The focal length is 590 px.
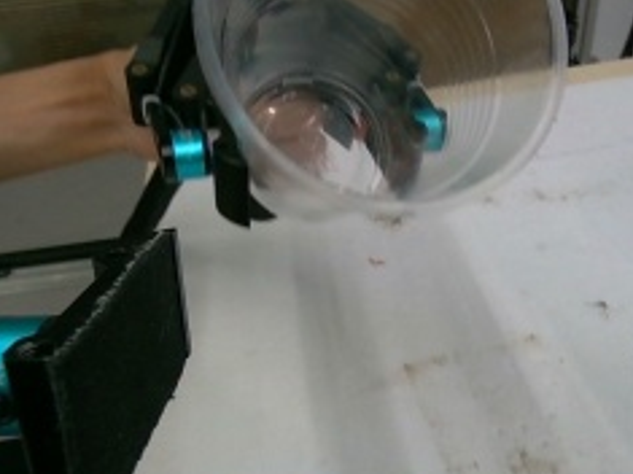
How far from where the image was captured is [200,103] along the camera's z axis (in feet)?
0.622

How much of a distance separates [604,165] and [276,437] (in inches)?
13.10

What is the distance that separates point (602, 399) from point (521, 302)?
0.247 feet

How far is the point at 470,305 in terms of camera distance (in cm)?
33.5

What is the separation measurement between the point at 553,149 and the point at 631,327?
212mm

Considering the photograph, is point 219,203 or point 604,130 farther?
point 604,130

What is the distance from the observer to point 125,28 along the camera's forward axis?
6.963 ft

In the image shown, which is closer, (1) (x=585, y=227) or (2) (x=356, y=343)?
(2) (x=356, y=343)

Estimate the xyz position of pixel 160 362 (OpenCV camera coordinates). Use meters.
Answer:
(-0.023, 0.019, 0.090)

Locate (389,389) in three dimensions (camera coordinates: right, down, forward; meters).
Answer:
(0.037, 0.077, 0.294)

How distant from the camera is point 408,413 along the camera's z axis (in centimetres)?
28.0

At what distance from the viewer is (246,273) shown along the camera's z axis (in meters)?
0.387

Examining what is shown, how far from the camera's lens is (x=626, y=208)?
0.395 metres

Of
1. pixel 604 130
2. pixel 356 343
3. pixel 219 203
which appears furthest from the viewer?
pixel 604 130

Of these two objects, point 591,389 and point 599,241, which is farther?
point 599,241

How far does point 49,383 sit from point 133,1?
2.267 meters

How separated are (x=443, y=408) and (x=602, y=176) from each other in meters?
0.253

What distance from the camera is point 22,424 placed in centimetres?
6.5

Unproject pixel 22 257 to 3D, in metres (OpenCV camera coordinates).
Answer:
(-0.766, 0.053, 1.580)

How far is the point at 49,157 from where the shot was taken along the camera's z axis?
13.98 inches

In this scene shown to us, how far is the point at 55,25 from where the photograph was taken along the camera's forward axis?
2.089 meters

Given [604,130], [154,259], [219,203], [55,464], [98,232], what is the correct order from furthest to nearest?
1. [98,232]
2. [604,130]
3. [219,203]
4. [154,259]
5. [55,464]

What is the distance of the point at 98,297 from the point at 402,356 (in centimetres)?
25.2
